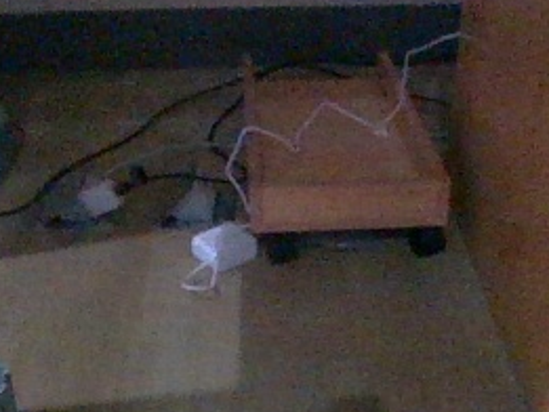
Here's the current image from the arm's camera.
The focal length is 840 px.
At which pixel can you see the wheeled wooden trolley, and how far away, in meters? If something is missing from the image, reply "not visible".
(343,158), 1.141 m
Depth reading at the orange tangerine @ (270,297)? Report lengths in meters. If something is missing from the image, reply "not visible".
not visible
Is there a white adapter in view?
Yes.
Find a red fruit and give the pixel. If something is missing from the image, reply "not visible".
not visible
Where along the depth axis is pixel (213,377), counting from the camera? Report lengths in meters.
The depth is 0.905 m.
